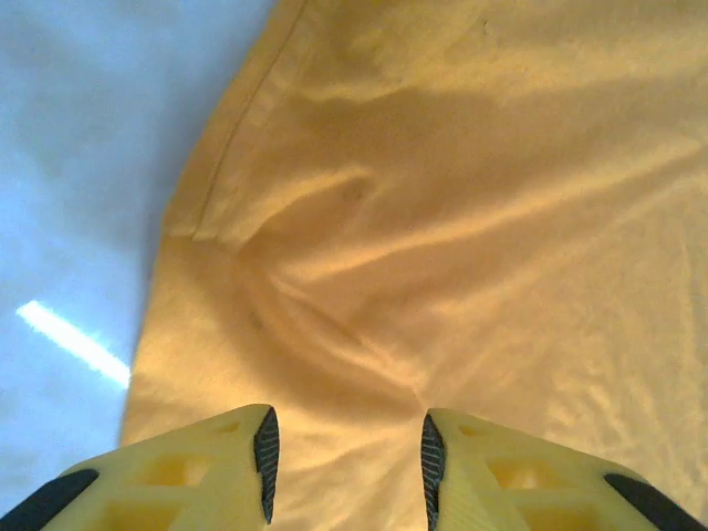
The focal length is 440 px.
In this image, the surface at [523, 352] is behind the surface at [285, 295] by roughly 5.7 cm.
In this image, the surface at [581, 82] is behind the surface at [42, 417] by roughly 3.4 cm.
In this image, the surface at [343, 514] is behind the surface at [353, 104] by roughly 6.3 cm.
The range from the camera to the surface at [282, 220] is 13.2 cm.
